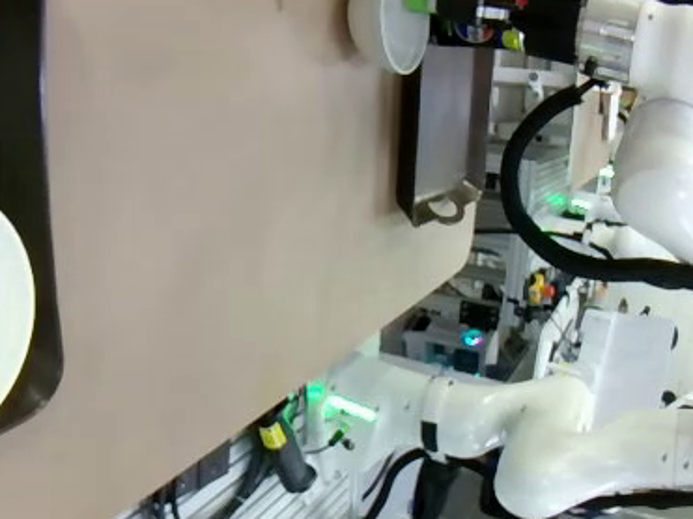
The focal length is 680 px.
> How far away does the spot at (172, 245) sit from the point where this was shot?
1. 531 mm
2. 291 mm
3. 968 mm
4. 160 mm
1
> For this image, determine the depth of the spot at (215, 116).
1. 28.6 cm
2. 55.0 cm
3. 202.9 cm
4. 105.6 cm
2
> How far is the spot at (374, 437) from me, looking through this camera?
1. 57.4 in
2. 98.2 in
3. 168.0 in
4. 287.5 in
1
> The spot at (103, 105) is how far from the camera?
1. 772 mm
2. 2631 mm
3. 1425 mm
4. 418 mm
4
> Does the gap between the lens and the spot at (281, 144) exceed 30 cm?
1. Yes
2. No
1
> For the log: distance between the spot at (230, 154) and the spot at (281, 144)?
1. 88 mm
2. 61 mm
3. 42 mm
1
